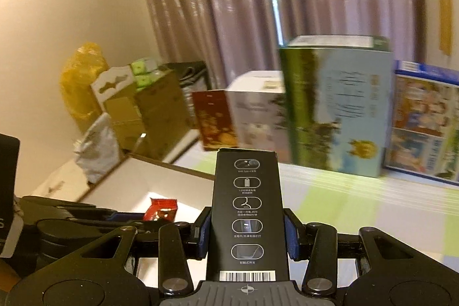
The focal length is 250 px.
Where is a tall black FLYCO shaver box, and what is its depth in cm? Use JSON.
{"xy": [246, 234], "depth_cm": 11.6}
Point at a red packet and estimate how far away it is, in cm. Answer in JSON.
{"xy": [162, 208], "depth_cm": 24.5}
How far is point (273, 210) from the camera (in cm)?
12.7
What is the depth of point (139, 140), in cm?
115.6
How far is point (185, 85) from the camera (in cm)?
144.5
